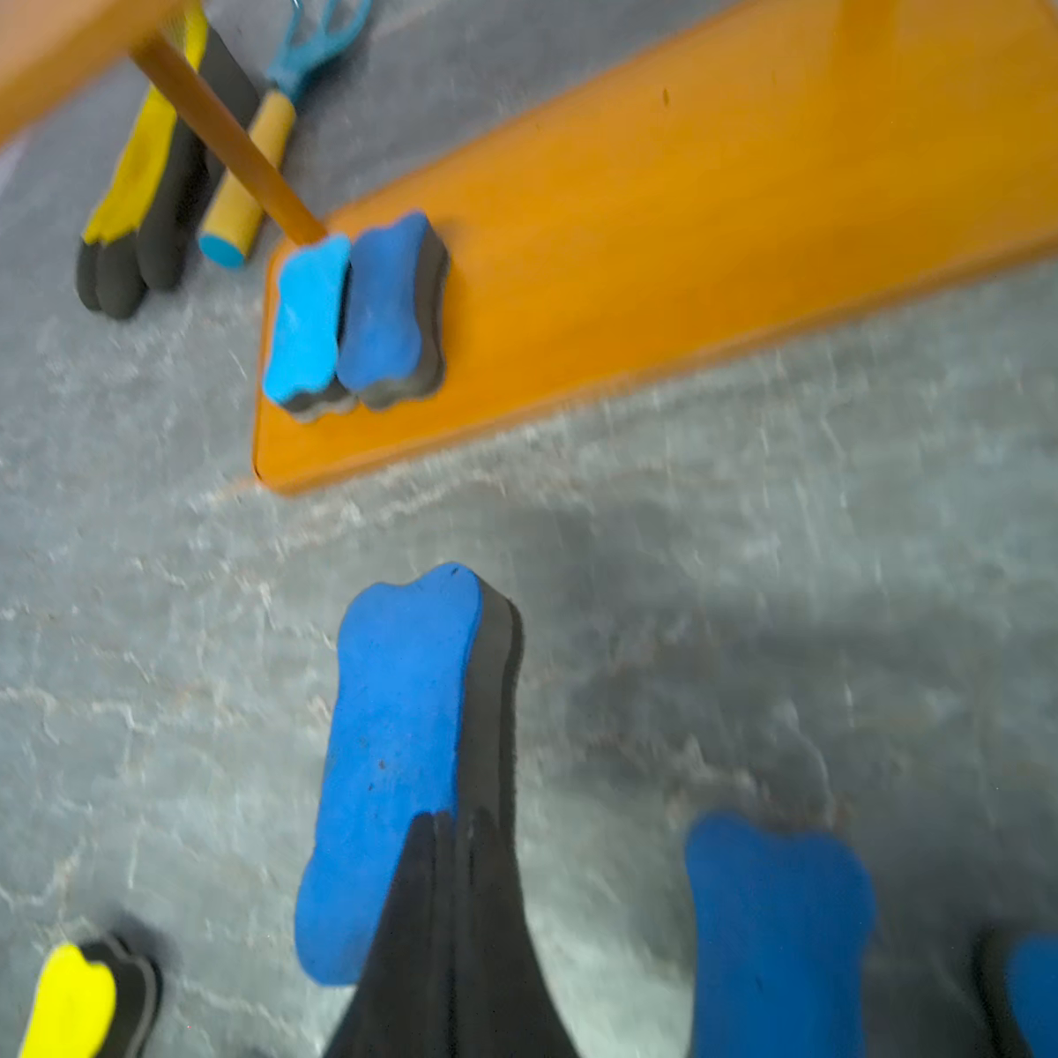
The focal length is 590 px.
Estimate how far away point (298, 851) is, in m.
0.201
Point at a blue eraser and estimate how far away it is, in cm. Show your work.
Location: (388, 358)
Edge pixels: (388, 406), (396, 221)
Size in the image = √((396 − 388)² + (406 − 221)²) = 185 px
True size ≈ 7.1 cm
Depth = focal length × true size ÷ size in the image = 590 × 7.1 ÷ 185 = 22.6 cm
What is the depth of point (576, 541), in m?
0.193
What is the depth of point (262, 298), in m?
0.312
